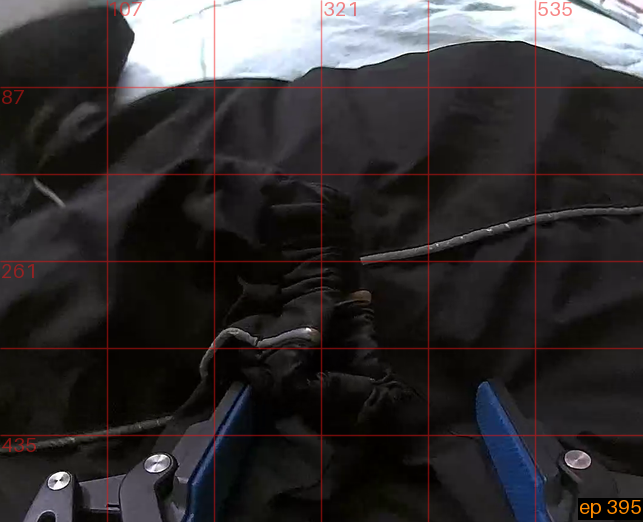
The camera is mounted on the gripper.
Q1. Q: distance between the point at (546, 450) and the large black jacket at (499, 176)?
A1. 118 mm

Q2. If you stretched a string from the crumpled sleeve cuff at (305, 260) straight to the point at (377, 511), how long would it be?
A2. 84 mm

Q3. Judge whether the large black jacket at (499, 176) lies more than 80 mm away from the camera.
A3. Yes

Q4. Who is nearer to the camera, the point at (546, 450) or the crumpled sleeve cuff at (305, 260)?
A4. The point at (546, 450)

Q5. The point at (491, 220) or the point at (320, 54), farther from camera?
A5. The point at (320, 54)

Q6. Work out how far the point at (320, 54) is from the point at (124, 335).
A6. 241 mm

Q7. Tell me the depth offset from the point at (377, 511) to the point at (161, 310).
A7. 33 mm

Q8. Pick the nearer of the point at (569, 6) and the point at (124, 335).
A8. The point at (124, 335)

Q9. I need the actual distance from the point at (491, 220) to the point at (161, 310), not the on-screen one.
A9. 131 mm

